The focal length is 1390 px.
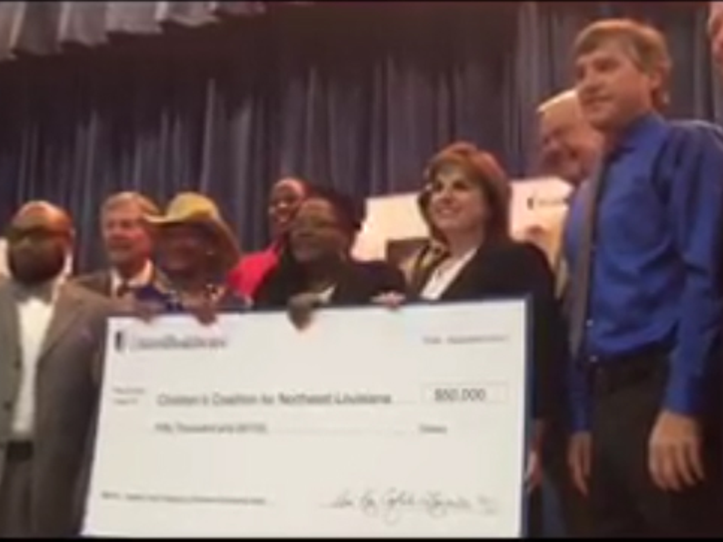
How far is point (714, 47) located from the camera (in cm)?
166

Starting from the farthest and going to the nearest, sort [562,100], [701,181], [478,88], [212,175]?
1. [478,88]
2. [212,175]
3. [562,100]
4. [701,181]

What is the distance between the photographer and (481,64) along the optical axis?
3027 millimetres

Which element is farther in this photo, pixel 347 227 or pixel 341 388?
pixel 347 227

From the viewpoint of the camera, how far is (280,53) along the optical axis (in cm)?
272

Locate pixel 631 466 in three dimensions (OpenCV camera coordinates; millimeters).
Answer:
(308, 223, 1581)

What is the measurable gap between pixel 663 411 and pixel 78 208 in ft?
3.15

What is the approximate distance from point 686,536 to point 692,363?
0.62 ft

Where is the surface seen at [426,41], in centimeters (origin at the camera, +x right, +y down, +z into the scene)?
(14, -49, 298)

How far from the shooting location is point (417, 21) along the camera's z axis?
2.98 meters

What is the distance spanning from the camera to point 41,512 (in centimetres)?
172

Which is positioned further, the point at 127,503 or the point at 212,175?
the point at 212,175

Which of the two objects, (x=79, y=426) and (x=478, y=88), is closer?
(x=79, y=426)

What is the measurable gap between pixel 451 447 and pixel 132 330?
47cm

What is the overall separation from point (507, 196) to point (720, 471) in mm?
452

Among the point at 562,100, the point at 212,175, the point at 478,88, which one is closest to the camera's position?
the point at 562,100

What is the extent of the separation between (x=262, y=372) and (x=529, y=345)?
33 cm

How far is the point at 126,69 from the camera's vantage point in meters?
2.38

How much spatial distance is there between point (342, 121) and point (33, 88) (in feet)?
2.65

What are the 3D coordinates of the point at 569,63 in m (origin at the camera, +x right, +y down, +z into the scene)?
(0.43, -0.43, 2.84)

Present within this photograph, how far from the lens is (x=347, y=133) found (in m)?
2.84

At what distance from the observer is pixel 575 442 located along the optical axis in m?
1.65

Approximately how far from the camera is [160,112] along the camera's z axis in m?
2.32
